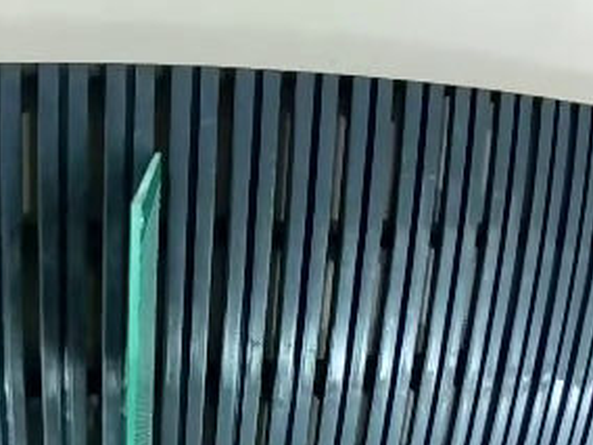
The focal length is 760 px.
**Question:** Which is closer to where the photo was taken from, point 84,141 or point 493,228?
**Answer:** point 84,141

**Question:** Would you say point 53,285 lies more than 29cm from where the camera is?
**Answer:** no

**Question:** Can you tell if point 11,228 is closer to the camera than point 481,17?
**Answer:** yes

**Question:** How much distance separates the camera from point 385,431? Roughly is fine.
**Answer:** 22cm

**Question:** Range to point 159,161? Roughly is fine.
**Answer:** 18cm

